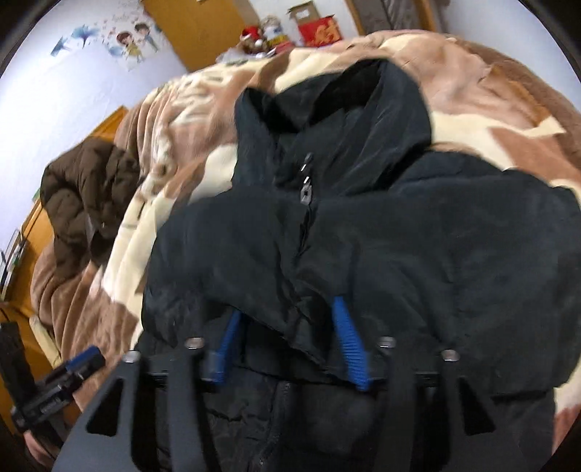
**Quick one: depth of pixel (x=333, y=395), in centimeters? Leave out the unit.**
13.0

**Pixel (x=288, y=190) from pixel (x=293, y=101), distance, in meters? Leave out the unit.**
0.208

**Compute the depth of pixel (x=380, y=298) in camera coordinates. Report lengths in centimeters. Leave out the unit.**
13.7

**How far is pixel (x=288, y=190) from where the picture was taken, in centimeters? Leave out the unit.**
26.2

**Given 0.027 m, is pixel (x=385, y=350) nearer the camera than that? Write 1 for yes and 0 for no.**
0

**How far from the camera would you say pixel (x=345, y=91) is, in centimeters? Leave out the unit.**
26.7

